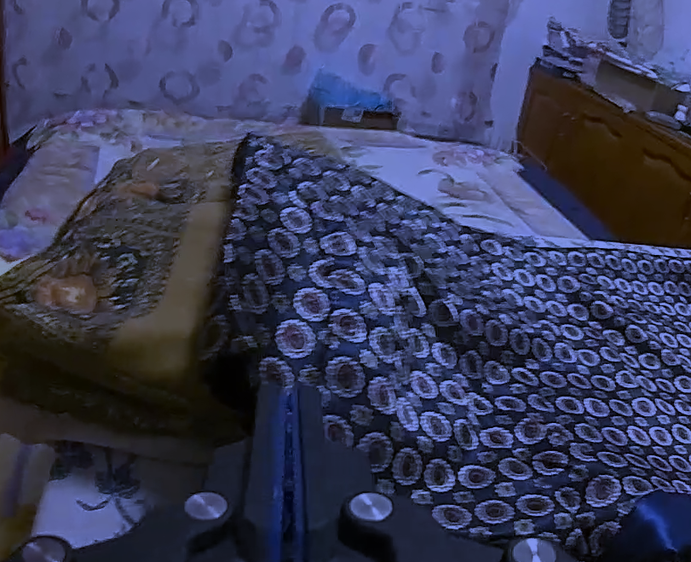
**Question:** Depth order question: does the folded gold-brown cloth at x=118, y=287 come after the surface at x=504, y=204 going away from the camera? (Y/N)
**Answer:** N

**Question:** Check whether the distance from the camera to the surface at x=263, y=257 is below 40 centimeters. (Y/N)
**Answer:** Y

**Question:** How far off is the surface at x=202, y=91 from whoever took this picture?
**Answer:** 188.3 centimeters

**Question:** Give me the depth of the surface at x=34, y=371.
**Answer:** 17.6 centimeters

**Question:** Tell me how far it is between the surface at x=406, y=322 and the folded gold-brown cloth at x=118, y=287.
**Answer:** 13.0 centimeters

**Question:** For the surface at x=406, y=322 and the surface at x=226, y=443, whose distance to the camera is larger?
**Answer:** The surface at x=406, y=322

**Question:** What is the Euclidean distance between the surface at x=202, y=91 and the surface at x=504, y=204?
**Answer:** 126.0 centimeters

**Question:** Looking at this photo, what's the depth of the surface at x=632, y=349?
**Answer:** 31.3 centimeters

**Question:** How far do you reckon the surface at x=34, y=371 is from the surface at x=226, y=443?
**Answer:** 8.1 centimeters

